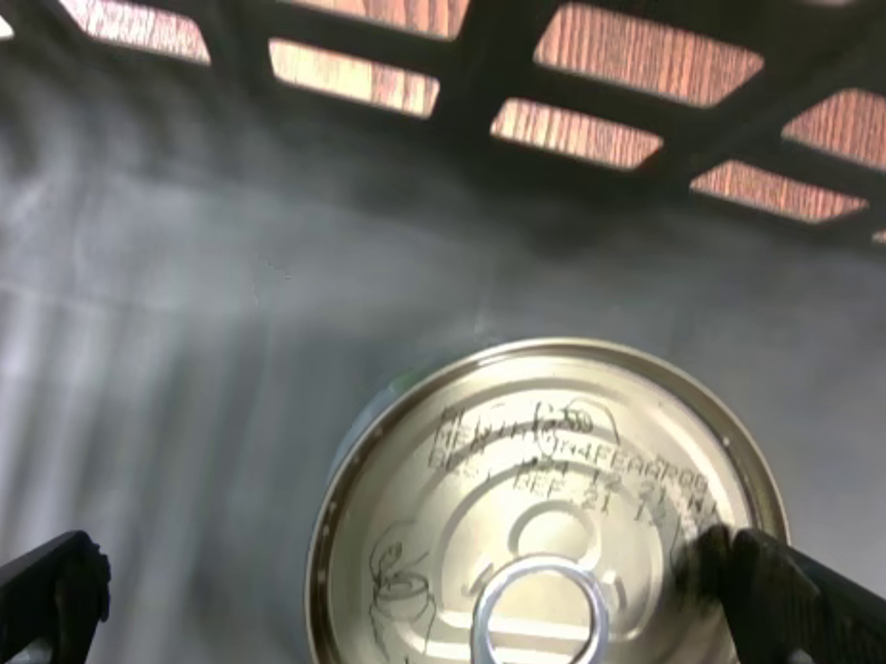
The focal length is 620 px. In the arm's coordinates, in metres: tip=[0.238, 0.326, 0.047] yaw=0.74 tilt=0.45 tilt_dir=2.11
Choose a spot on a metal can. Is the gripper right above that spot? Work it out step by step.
Metal can: at (559, 450)
Going straight down, the gripper lands at: (408, 565)
Gap right in the picture ≈ 0.023 m
Gap up in the picture ≈ 0.018 m
Picture right, in the arm's axes = (cos(yaw), sin(yaw)) = (cos(0.74), sin(0.74)) = (0.738, 0.674)
Picture up, in the arm's axes = (-sin(yaw), cos(yaw)) = (-0.674, 0.738)
Move = gap right × picture right + gap up × picture up = 0.023 × (0.738, 0.674) + 0.018 × (-0.674, 0.738) = (0.005, 0.029) m
Goal = tip + move = (0.238, 0.326) + (0.005, 0.029) = (0.243, 0.355) m
Distance to move = √(0.005² + 0.029²) = 0.029 m
Lined up (within 0.02 m)? 0.029 ≥ 0.02, so no
